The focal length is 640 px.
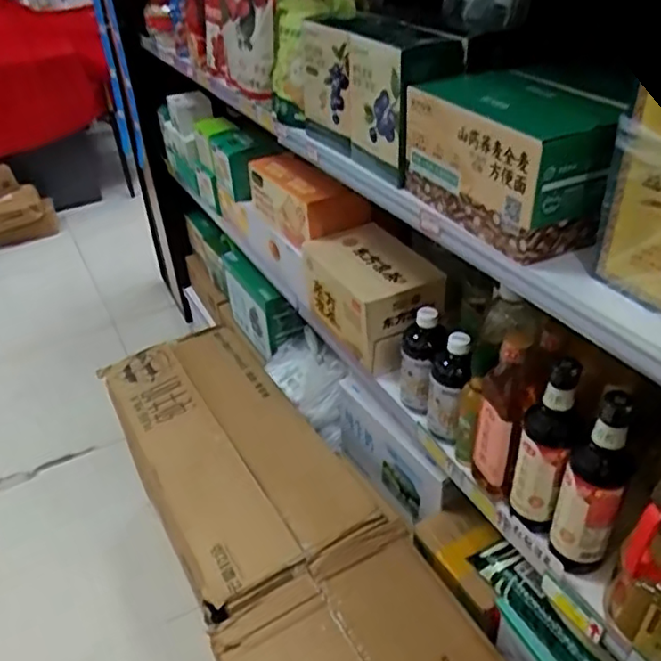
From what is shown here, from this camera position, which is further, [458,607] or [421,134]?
[458,607]

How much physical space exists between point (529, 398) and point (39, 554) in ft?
4.726

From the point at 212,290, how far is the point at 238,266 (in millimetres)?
340

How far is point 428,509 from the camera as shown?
42.95 inches

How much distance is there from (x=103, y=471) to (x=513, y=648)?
123.3cm

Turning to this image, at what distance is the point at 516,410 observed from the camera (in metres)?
0.757

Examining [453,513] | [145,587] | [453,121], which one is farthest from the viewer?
[145,587]

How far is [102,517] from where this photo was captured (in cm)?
170.1

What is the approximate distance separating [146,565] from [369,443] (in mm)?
683

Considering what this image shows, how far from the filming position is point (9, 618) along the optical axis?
161.0 cm

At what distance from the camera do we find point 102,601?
1526mm

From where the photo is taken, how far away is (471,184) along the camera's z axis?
69.7 cm

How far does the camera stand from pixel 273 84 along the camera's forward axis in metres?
1.084

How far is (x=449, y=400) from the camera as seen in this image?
2.955ft

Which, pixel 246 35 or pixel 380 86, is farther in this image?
pixel 246 35

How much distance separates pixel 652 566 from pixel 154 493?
83.8 centimetres

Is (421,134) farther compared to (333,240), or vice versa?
(333,240)

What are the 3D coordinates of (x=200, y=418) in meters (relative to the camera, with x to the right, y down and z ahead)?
(-0.254, 0.172, 1.249)

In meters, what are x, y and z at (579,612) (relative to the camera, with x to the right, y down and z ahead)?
(0.285, 0.323, 0.730)

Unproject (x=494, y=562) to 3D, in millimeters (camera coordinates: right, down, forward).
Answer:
(237, 334, 918)

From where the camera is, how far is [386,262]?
3.576 feet

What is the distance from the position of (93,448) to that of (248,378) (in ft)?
2.404

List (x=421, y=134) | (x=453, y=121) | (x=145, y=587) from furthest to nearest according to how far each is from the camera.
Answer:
(x=145, y=587)
(x=421, y=134)
(x=453, y=121)
